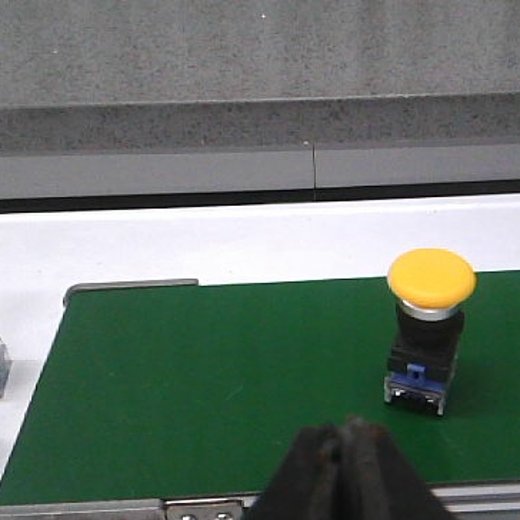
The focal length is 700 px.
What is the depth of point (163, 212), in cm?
60.1
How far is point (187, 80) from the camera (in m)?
0.572
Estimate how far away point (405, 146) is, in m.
0.581
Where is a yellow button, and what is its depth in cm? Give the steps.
Pixel: (430, 277)
Edges: (387, 278), (475, 278)
Apparent size = 475 - 387 = 88 px
Physical size ~ 3.7 cm
Depth = focal length * physical size / apparent size = 700 * 3.7 / 88 = 29.4 cm
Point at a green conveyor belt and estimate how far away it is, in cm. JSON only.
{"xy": [177, 392], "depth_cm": 35.5}
